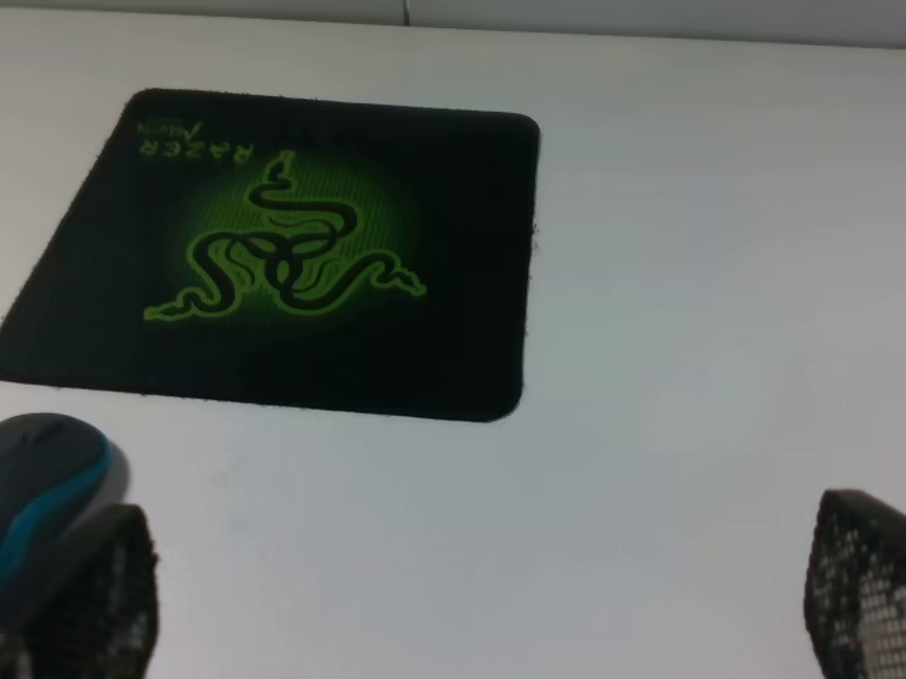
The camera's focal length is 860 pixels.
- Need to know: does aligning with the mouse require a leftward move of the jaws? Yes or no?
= Yes
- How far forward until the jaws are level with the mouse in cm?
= 24.0
